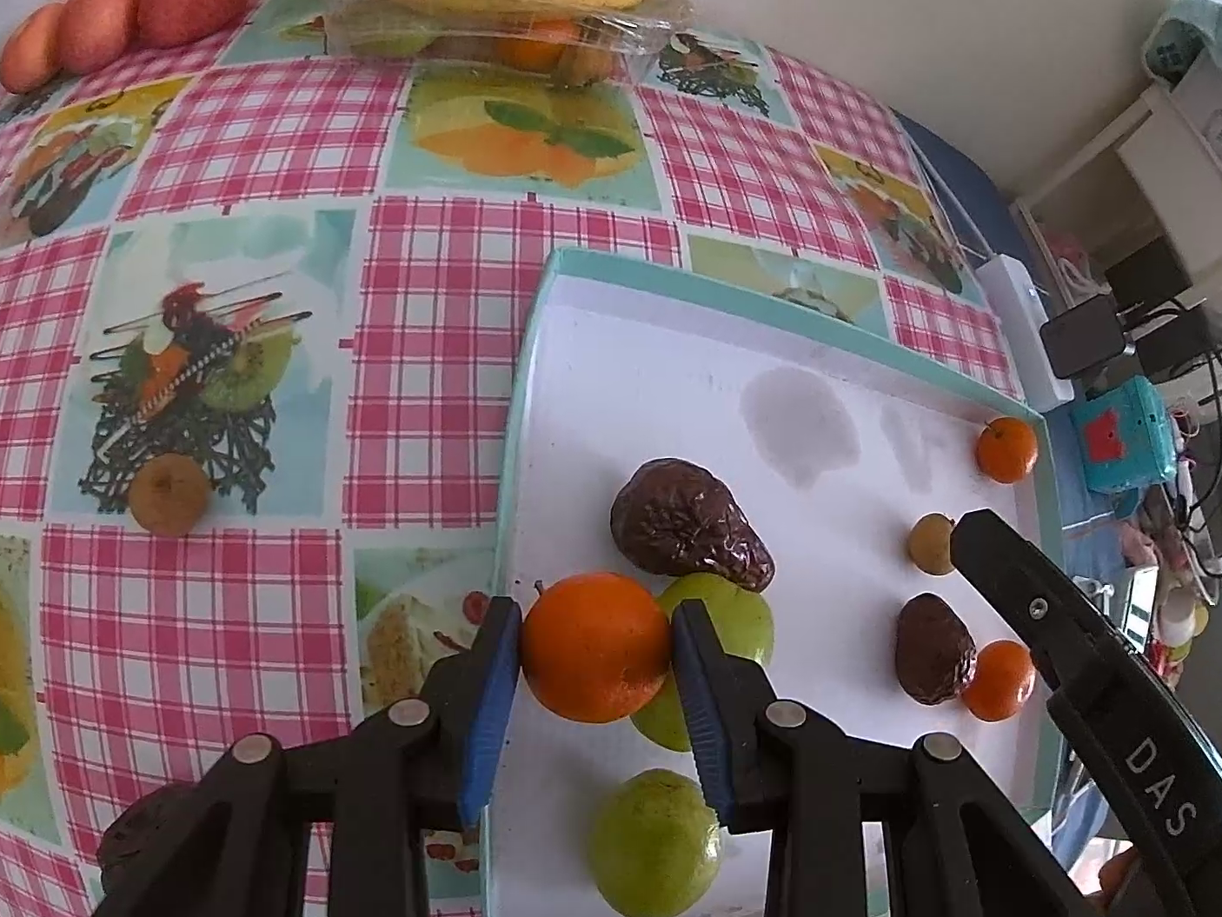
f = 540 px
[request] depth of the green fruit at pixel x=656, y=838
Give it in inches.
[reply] 4.4
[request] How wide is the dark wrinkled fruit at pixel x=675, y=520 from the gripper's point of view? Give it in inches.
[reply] 1.2
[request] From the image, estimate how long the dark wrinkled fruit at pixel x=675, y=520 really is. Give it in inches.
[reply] 1.7
